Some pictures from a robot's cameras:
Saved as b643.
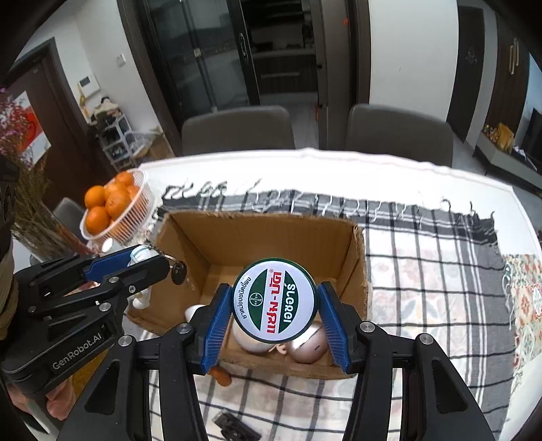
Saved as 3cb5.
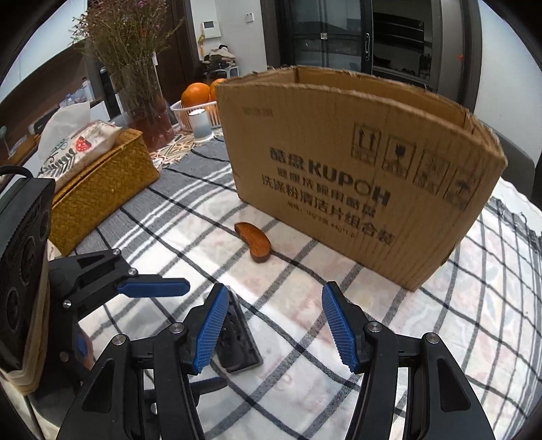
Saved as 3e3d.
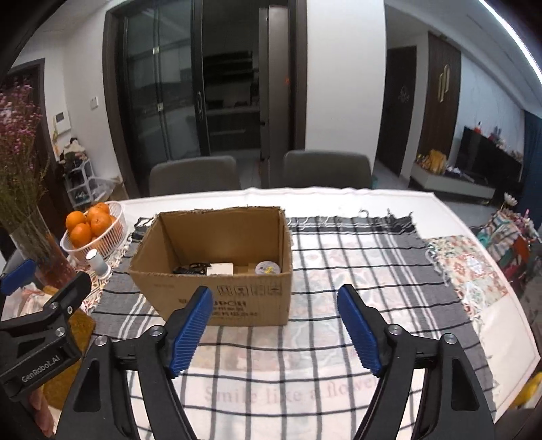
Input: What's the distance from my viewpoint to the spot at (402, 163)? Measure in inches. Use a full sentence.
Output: Relative to the camera, the spot at (402, 163) sits at a depth of 101.0 in.
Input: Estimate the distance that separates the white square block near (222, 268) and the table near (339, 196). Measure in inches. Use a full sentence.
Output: The 3D distance between the white square block near (222, 268) and the table near (339, 196) comes to 18.8 in.
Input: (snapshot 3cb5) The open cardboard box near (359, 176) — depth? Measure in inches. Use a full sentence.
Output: The z-distance from the camera to the open cardboard box near (359, 176) is 5.0 in.
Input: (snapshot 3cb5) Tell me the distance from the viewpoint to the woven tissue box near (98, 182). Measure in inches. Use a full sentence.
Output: The woven tissue box near (98, 182) sits 9.4 in from the camera.
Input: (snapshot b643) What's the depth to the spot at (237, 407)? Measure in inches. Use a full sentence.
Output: The spot at (237, 407) is at a depth of 8.8 in.
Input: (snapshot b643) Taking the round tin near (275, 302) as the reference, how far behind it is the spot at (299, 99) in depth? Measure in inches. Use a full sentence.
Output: The spot at (299, 99) is more remote from the camera than the round tin near (275, 302) by 98.6 in.
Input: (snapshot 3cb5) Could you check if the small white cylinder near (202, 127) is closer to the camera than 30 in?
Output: yes
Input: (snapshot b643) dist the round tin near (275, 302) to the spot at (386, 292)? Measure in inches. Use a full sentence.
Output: Between the round tin near (275, 302) and the spot at (386, 292), the distance is 10.4 in.
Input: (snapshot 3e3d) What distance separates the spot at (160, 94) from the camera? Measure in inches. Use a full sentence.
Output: The range from the camera to the spot at (160, 94) is 45.6 in.
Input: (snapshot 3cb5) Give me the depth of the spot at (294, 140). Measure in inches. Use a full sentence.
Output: The spot at (294, 140) lies at roughly 5.6 in from the camera.
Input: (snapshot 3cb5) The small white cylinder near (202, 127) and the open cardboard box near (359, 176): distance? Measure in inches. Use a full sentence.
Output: The distance of the small white cylinder near (202, 127) from the open cardboard box near (359, 176) is about 15.5 in.
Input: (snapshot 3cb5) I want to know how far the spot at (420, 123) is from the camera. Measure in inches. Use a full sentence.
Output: The distance from the camera to the spot at (420, 123) is 3.0 in.
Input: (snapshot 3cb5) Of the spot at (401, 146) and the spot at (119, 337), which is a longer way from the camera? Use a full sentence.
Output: Between the spot at (401, 146) and the spot at (119, 337), the greater distance from the camera belongs to the spot at (401, 146).
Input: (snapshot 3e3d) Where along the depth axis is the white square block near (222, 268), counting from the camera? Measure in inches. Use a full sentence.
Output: Along the camera's viewing axis, the white square block near (222, 268) is 16.0 in out.
